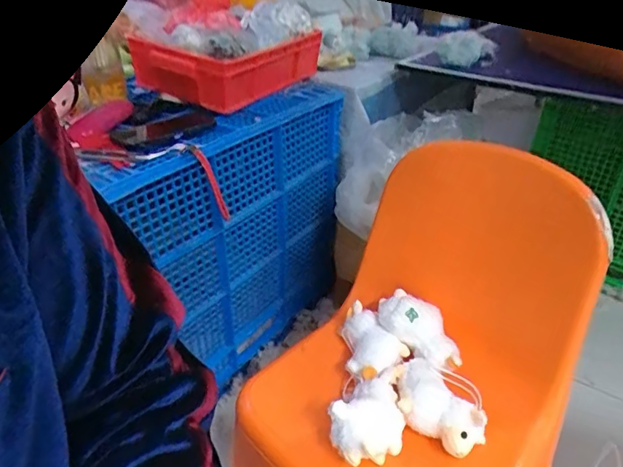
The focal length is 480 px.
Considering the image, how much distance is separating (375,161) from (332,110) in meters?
0.150

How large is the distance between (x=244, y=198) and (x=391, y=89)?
0.422 meters

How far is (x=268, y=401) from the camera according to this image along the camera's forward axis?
1.927ft

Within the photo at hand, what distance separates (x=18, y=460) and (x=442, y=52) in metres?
0.855

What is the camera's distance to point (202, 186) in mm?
736

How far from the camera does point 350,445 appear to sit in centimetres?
49.4

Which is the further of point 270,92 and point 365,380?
point 270,92

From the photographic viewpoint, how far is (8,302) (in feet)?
0.733

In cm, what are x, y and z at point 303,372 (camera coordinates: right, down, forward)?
(-1.0, 18.6, 63.3)

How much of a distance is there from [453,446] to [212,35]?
72.1cm

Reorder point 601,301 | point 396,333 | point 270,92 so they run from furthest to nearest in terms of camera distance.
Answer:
point 601,301
point 270,92
point 396,333

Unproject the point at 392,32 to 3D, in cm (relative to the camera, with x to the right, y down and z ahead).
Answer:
(19.5, -48.5, 114.4)

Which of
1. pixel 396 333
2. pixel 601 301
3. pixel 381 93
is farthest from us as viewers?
pixel 601 301

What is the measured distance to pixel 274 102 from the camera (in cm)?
91.9

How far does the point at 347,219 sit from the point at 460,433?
52.7 centimetres

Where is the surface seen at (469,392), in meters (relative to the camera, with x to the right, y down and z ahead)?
(0.190, 0.191, 0.572)

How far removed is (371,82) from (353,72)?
5.8 cm

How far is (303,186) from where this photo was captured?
0.960 meters

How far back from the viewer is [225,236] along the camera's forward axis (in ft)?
2.752

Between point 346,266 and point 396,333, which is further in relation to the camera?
point 346,266

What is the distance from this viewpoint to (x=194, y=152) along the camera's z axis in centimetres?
70.6

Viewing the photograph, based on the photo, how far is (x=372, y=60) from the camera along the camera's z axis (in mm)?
1098

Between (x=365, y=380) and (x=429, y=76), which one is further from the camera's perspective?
(x=429, y=76)
